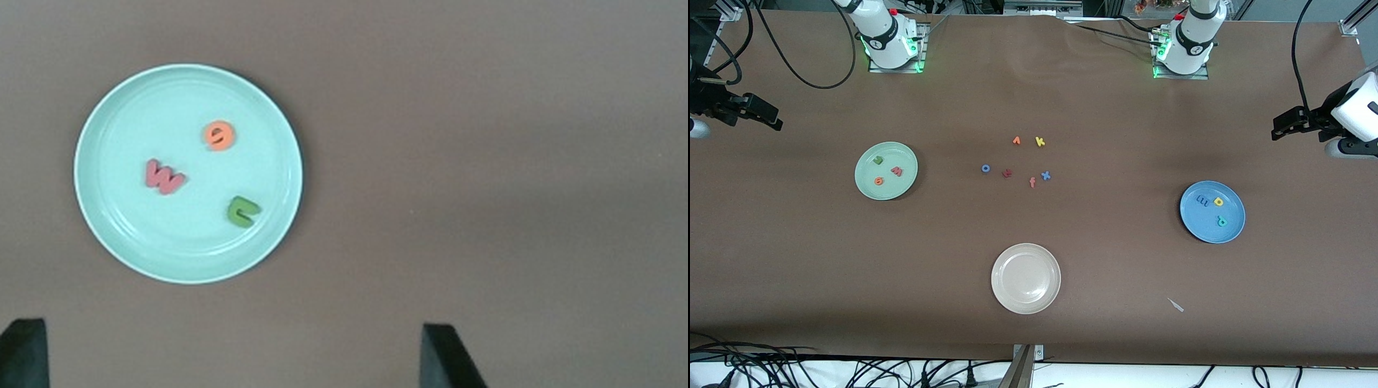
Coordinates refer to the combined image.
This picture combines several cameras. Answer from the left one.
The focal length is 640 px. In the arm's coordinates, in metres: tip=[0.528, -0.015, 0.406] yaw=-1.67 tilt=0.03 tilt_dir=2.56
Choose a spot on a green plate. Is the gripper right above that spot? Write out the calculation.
Green plate: at (122, 161)
Spot straight below the gripper: (271, 110)
Offset right in the picture ≈ -0.136 m
Offset up in the picture ≈ -0.050 m
Picture right, in the arm's axes = (cos(yaw), sin(yaw)) = (cos(-1.67), sin(-1.67)) = (-0.099, -0.995)
Picture up, in the arm's axes = (-sin(yaw), cos(yaw)) = (0.995, -0.099)
Move = offset right × picture right + offset up × picture up = -0.136 × (-0.099, -0.995) + (-0.050) × (0.995, -0.099) = (-0.036, 0.140) m
Target = tip + move = (0.528, -0.015) + (-0.036, 0.140) = (0.492, 0.125) m
Distance to move = √((-0.036)² + 0.140²) = 0.145 m
Lined up (within 0.02 m)? 0.145 ≥ 0.02, so no
